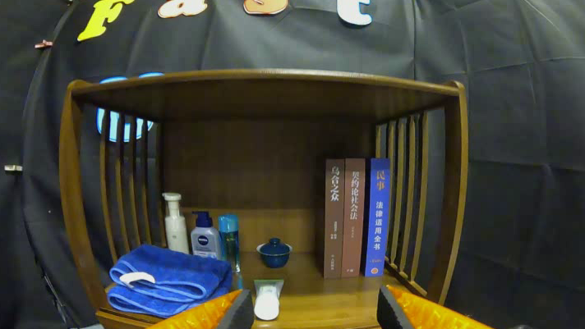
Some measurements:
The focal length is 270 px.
**Compare the depth of the spot at x=243, y=122 and the spot at x=367, y=273; which is closer to the camera? Tell me briefly.**
It looks like the spot at x=367, y=273 is nearer.

**How far from the spot at x=383, y=43 is the spot at x=319, y=322? No need to be exact. Tell me briefly.**
Around 115 centimetres, point to point.

**The spot at x=110, y=180 vs the spot at x=378, y=84: how much deeper into the scene is the first? No need to be exact. Tell me briefly.**
That's about 11 centimetres.

